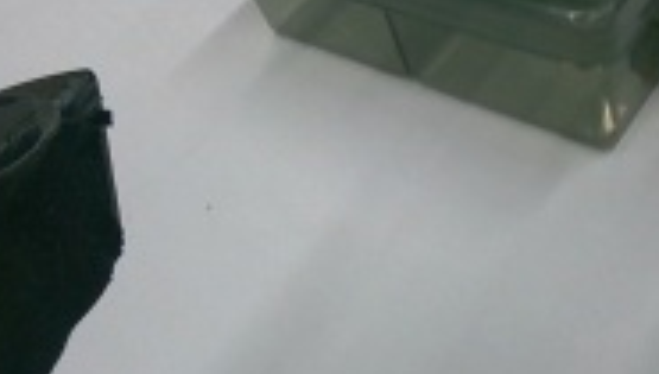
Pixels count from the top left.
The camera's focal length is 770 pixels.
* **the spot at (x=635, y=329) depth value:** 154 mm
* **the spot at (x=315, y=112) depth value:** 228 mm
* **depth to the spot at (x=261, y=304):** 192 mm
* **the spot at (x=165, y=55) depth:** 272 mm
